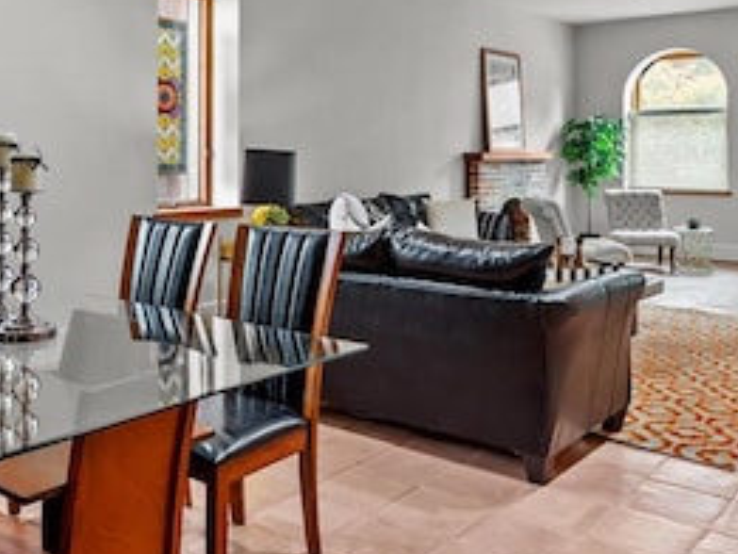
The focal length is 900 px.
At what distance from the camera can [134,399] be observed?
183 cm

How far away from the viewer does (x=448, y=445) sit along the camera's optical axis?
376 centimetres

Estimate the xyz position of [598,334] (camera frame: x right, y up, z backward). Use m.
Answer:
(0.88, -0.21, -3.60)

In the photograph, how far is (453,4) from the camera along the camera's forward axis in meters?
7.83

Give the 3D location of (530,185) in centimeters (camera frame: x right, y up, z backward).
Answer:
(163, 97, -925)

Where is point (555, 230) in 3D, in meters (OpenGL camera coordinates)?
(1.58, 0.43, -7.80)

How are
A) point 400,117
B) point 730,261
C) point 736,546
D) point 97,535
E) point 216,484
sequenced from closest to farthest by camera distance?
point 97,535 < point 216,484 < point 736,546 < point 400,117 < point 730,261

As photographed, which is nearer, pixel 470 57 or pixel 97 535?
pixel 97 535

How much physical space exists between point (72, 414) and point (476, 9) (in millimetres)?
7144

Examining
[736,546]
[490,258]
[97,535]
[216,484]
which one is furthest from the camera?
[490,258]

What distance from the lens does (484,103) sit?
833cm

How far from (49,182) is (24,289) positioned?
92.3 inches

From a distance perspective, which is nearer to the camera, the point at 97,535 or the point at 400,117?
the point at 97,535

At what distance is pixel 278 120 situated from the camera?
6.11 metres

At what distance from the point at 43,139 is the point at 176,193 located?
1219 millimetres

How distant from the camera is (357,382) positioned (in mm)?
3916

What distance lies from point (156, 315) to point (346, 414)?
5.03ft

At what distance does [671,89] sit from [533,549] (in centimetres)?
787

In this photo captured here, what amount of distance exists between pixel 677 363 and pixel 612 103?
5.38m

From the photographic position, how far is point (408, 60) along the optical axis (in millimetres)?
7330

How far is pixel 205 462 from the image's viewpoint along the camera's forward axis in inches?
91.3

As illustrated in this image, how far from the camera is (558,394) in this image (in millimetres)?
3371

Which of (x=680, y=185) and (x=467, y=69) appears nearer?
(x=467, y=69)
